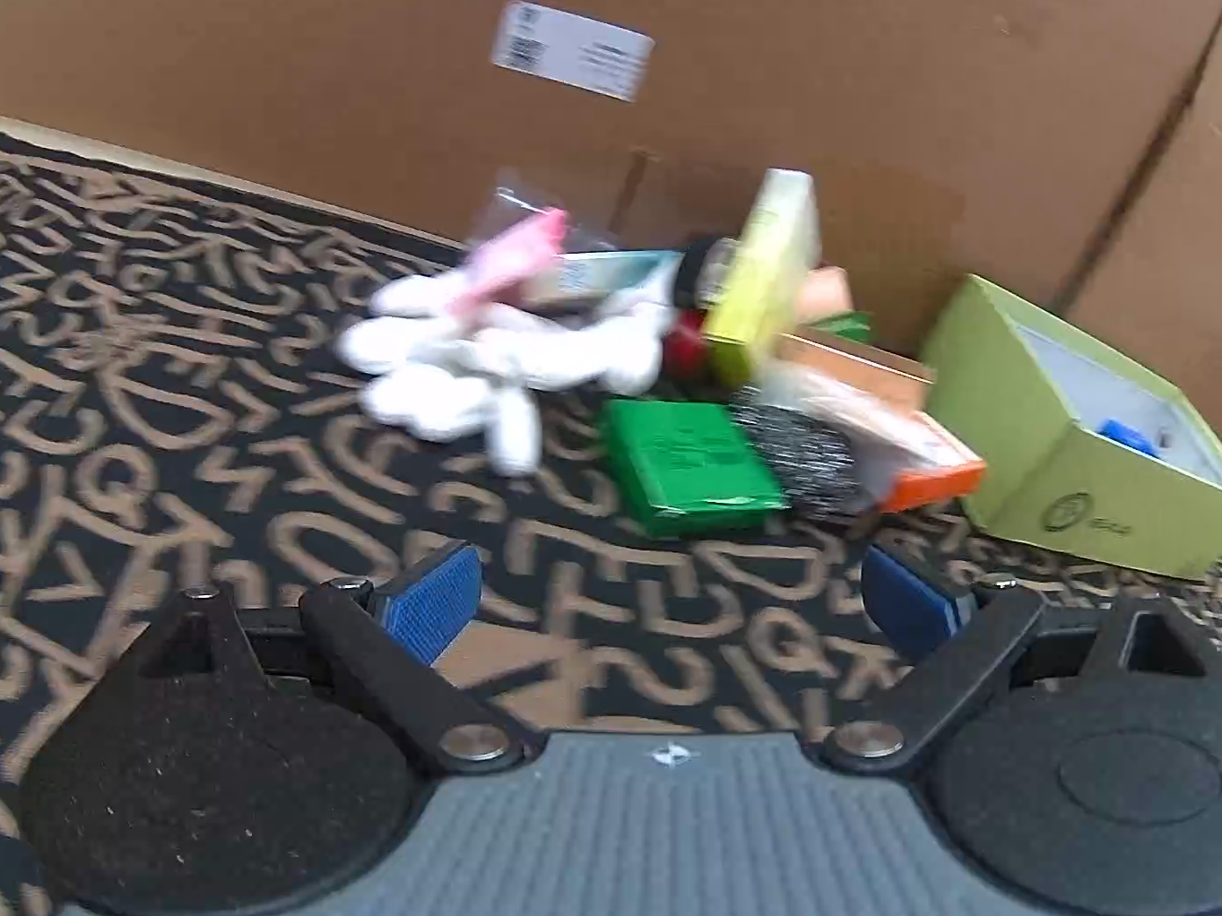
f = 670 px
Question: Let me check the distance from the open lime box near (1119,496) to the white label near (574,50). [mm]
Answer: About 400 millimetres.

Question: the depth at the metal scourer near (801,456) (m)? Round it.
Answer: About 0.29 metres.

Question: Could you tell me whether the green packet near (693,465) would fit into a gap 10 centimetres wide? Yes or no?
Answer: Yes.

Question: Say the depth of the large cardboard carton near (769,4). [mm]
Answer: About 317 millimetres.

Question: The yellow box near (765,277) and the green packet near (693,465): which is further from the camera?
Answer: The yellow box.

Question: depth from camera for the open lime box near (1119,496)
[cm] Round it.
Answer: About 32 centimetres.

